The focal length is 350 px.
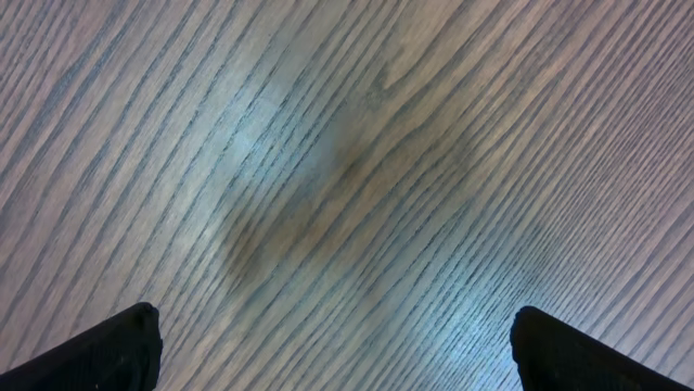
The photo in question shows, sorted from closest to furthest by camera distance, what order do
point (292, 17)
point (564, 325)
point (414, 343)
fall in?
1. point (564, 325)
2. point (292, 17)
3. point (414, 343)

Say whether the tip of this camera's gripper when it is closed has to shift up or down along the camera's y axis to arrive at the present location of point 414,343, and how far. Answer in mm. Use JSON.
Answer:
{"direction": "down", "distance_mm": 42}

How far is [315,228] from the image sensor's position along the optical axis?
17.0 cm

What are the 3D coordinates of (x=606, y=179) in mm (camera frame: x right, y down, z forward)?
(130, -7, 172)

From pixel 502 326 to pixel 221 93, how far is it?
17.9cm

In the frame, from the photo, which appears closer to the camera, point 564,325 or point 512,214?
point 564,325

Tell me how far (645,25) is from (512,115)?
7.4cm

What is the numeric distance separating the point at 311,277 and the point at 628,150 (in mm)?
168

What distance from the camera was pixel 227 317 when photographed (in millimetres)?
174

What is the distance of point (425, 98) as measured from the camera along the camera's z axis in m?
0.164

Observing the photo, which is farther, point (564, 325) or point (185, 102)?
point (185, 102)

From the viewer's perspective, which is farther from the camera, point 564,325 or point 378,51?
point 378,51

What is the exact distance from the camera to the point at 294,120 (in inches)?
6.41

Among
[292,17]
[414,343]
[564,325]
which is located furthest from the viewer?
[414,343]

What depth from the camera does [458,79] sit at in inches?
6.44

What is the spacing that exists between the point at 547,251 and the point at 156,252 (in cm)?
19.2

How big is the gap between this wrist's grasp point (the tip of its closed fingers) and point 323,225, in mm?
78

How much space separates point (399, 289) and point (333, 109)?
93 mm

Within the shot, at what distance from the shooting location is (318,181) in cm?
16.7

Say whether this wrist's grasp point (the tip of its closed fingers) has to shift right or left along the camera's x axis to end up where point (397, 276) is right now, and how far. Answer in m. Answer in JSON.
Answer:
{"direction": "right", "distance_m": 0.027}

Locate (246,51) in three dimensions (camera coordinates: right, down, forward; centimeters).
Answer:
(-4.4, -6.4, 15.8)

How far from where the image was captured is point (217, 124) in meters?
0.162

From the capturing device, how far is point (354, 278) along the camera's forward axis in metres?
0.174

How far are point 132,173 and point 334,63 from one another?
0.106m

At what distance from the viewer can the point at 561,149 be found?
0.557 ft

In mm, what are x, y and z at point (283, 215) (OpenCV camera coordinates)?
(-29, 10, 168)

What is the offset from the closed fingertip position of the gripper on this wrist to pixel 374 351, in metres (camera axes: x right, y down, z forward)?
(0.016, 0.045, 0.084)
